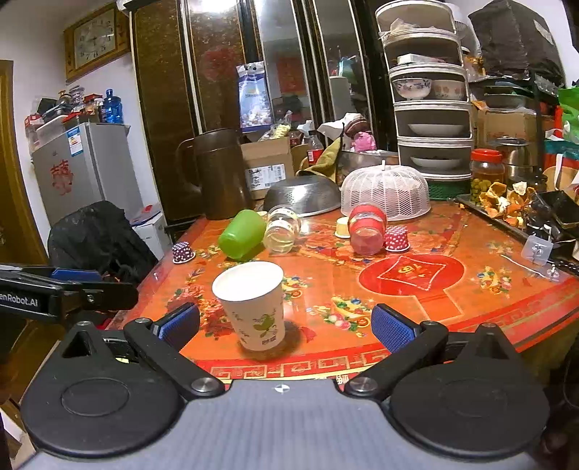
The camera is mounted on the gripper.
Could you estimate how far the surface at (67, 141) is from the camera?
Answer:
1.034 m or so.
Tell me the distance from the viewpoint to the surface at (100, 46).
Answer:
Estimated at 1.273 m.
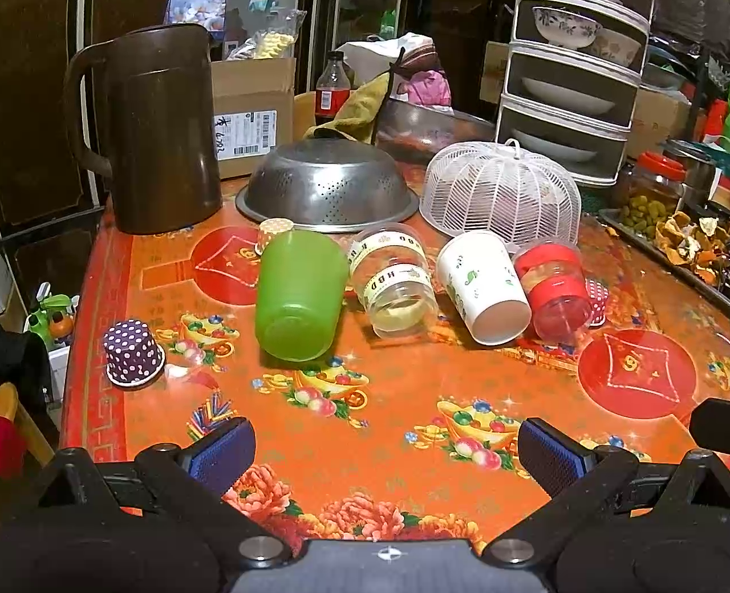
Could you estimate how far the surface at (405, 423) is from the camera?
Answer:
0.260 m or so.
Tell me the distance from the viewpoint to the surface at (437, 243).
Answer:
Estimated at 0.475 m.
